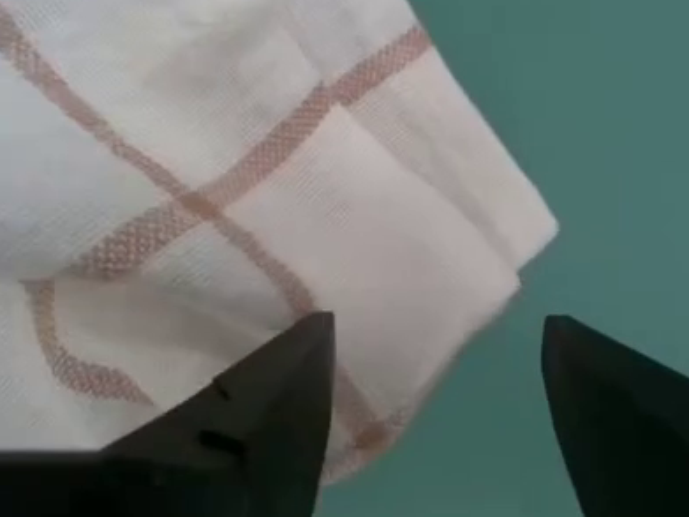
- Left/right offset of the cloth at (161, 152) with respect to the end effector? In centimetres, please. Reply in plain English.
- Measured left/right from the fingertips, the cloth sits 5.4 centimeters left.
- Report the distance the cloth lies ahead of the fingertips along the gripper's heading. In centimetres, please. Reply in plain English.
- Along the tool axis, the cloth sits beyond the tool tip by 1.5 centimeters.
